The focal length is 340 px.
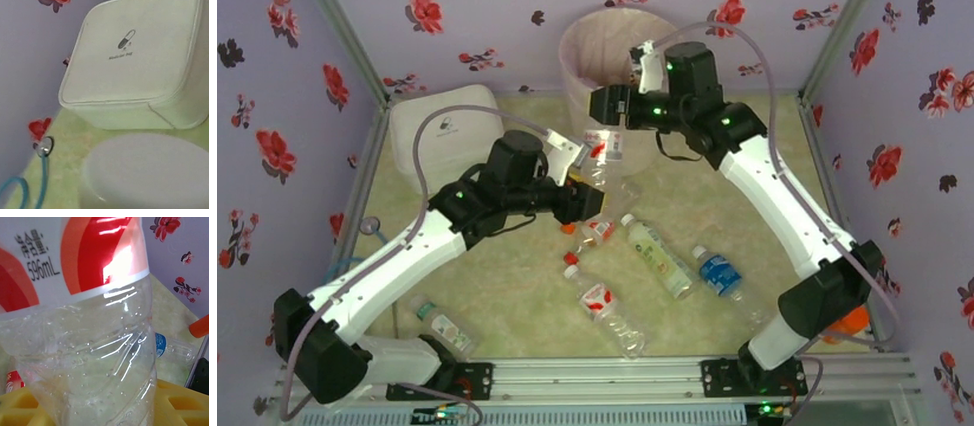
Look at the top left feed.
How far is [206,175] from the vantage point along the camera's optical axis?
0.088 m

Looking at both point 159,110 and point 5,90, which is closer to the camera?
point 159,110

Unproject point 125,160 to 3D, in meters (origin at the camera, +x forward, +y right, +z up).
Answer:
(0.093, 0.006, -0.015)

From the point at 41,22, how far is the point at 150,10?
28.8cm

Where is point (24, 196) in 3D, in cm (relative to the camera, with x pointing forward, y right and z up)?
(68.1, -15.8, -18.2)

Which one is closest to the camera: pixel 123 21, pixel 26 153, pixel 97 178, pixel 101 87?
pixel 97 178

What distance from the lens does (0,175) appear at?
773 mm

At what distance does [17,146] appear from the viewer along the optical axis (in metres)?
0.782

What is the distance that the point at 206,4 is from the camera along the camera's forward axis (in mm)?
499

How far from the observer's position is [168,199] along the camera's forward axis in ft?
0.263

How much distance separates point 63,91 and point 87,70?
0.059 metres

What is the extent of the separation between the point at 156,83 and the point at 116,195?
0.402m

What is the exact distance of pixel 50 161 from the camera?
68.9 centimetres

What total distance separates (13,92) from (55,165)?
191 mm

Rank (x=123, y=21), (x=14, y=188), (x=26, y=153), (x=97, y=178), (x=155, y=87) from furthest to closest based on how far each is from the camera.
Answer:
(x=26, y=153) > (x=14, y=188) > (x=123, y=21) > (x=155, y=87) > (x=97, y=178)

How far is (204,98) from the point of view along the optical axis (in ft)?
1.602

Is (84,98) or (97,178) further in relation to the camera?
(84,98)

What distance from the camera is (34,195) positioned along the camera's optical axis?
671mm

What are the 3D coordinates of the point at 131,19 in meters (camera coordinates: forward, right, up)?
(0.574, 0.047, 0.145)

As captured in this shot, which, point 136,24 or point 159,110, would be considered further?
point 136,24

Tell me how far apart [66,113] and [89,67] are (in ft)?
0.547

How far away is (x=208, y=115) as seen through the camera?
1.659 feet

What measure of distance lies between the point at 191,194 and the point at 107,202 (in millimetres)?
20
